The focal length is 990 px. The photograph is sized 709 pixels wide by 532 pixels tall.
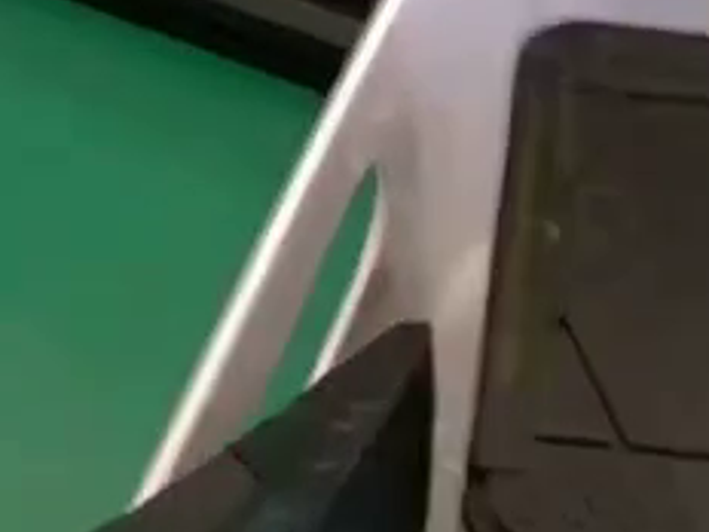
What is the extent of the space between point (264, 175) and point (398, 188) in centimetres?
6.4

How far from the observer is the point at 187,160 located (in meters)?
0.195

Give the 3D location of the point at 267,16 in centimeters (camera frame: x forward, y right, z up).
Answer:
(19.6, -1.6, 4.8)

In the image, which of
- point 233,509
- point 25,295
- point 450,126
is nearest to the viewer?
point 233,509

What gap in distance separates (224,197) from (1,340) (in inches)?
1.77

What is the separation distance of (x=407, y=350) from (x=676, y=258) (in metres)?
0.027

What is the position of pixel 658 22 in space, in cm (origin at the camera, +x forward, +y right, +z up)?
(12.7, 4.1, 3.2)

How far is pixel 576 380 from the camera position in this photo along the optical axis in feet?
0.278

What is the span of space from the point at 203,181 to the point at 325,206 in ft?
0.288

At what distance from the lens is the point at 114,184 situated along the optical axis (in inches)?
7.64

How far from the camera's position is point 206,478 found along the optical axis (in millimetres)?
74

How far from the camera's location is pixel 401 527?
89mm

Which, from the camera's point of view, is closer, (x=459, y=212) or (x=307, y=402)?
(x=307, y=402)

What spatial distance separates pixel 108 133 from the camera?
0.199m

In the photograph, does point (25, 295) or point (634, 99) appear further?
point (25, 295)

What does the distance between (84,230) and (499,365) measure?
4.73 inches

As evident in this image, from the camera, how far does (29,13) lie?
21.3cm

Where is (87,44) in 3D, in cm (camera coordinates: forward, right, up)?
(20.9, -5.3, 4.5)

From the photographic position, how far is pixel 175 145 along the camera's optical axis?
19.7 centimetres

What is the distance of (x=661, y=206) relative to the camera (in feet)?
0.296

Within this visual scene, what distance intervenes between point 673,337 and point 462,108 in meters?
0.060

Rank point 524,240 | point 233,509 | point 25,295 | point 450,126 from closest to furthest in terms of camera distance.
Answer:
point 233,509 < point 524,240 < point 450,126 < point 25,295
